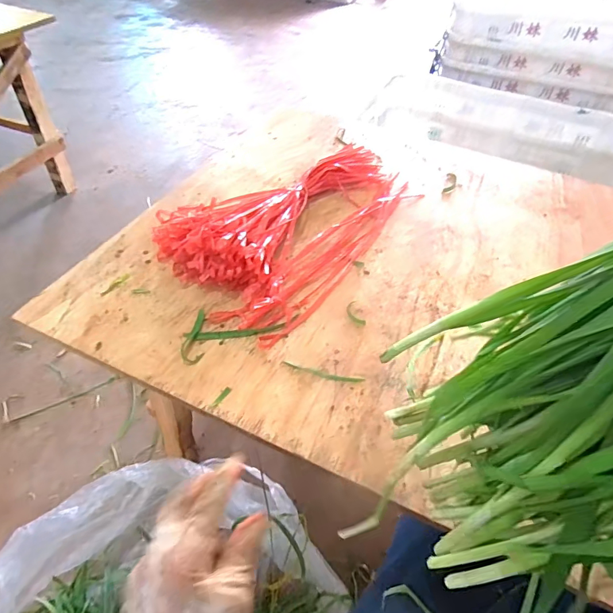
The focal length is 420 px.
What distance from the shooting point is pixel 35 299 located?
43.7cm

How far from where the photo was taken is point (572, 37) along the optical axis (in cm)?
135.5

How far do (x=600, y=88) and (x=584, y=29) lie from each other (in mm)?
205

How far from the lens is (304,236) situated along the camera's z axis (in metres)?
0.536

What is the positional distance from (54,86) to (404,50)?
5.342 feet

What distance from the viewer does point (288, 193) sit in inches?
21.25

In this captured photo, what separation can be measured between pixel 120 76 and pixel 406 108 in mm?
1624

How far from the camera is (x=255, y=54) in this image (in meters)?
2.464

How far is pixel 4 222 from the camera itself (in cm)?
130.1

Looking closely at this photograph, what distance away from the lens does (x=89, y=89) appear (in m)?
1.989

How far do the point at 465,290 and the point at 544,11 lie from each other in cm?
136.5

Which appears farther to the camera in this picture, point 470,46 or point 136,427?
point 470,46

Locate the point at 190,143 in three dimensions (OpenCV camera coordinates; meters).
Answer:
(-0.472, -0.664, 1.727)

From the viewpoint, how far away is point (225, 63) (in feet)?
8.011

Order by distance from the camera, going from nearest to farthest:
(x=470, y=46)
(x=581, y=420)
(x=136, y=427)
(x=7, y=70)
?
(x=581, y=420)
(x=136, y=427)
(x=7, y=70)
(x=470, y=46)

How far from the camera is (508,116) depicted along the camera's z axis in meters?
1.109

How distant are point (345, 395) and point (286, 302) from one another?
0.120 m

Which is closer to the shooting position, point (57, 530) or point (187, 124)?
point (57, 530)

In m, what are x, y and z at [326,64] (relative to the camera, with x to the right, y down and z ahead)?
(0.102, -1.208, 2.113)

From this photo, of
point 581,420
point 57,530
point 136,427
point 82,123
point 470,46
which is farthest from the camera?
point 82,123

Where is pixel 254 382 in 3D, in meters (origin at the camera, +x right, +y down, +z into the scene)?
(-0.048, 0.070, 0.391)

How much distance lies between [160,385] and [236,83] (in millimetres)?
2312
